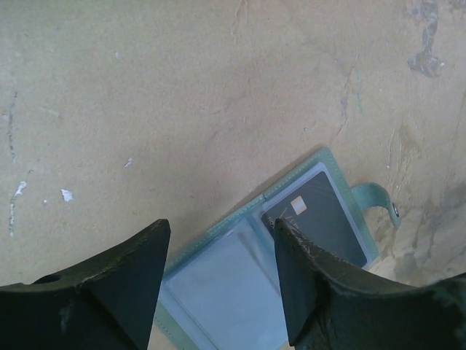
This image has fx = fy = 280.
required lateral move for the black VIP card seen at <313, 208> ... right
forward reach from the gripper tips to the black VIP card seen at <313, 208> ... 1.3 inches
